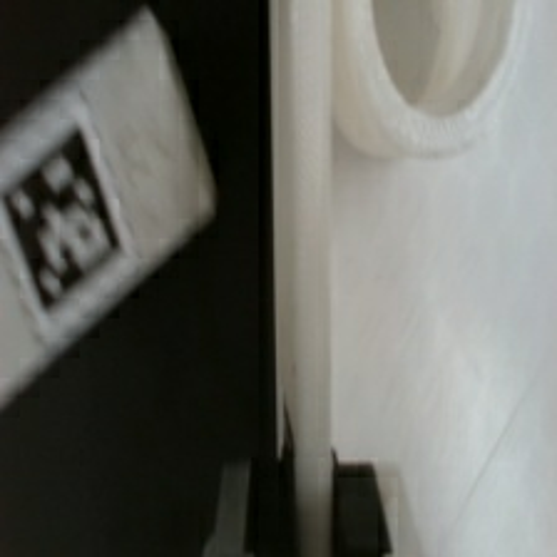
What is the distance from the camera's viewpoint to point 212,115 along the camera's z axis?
11.7cm

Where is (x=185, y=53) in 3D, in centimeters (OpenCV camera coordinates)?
(-2.8, -3.6, 11.4)

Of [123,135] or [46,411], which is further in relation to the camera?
[46,411]

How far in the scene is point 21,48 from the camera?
0.353 ft

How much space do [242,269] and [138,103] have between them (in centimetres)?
4.2

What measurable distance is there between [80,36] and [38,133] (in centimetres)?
2.2

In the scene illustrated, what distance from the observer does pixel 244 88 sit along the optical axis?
117 mm

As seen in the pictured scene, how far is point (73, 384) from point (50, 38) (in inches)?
2.24

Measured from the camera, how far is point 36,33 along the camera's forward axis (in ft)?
0.35

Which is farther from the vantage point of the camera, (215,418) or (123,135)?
(215,418)

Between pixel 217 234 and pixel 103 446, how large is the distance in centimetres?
5.3

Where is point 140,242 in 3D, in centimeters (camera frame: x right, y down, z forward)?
(-3.7, -0.5, 10.3)

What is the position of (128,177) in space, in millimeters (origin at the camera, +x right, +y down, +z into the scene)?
(-39, -14, 100)

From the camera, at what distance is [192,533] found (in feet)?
0.43

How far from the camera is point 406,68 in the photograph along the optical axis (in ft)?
0.39

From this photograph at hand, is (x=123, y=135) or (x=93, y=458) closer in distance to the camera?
(x=123, y=135)

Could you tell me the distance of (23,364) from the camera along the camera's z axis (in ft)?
0.34

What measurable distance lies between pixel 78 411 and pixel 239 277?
55 millimetres

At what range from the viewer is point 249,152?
0.392 ft

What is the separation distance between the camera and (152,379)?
12.4 cm

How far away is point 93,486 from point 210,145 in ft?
0.23
